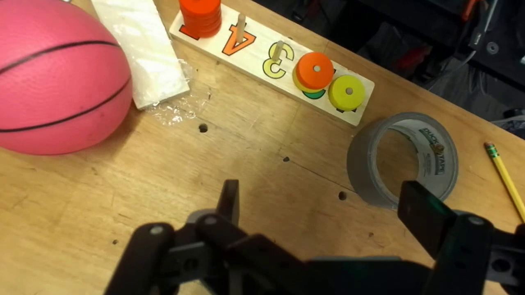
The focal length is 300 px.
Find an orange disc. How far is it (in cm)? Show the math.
Location: (314, 68)
Edges: (295, 70), (333, 70)
Apparent size = 333 - 295 = 38 px
Real size ≈ 3.7 cm
Depth = focal length · real size / apparent size = 300 · 3.7 / 38 = 29.2 cm
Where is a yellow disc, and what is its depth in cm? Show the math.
Location: (347, 88)
Edges: (333, 106), (359, 80)
Apparent size = √((359 - 333)² + (106 - 80)²) = 37 px
Real size ≈ 3.8 cm
Depth = focal length · real size / apparent size = 300 · 3.8 / 37 = 30.8 cm
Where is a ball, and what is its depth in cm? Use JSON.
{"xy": [66, 94], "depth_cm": 19.6}
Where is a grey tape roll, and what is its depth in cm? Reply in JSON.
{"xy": [421, 129], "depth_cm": 29.8}
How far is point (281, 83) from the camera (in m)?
0.31
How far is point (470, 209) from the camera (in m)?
0.33
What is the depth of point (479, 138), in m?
0.34
